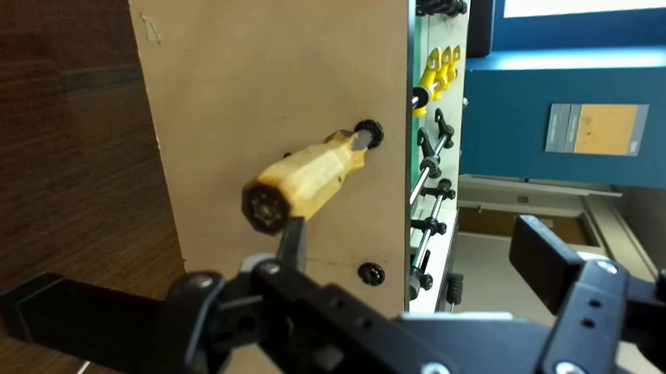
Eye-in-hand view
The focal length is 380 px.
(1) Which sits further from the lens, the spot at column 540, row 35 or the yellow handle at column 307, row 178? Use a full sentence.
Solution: Ranking the yellow handle at column 307, row 178 and the spot at column 540, row 35 by depth, the farther comes out as the spot at column 540, row 35.
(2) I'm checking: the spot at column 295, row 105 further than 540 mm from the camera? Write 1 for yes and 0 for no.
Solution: 0
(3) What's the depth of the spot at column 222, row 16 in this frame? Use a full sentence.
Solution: The spot at column 222, row 16 appears at a camera distance of 35.9 cm.
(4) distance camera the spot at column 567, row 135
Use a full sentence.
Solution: The spot at column 567, row 135 has a depth from the camera of 168.9 cm.
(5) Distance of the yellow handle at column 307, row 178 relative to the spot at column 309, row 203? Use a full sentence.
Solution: The distance from the spot at column 309, row 203 to the yellow handle at column 307, row 178 is 1.5 cm.
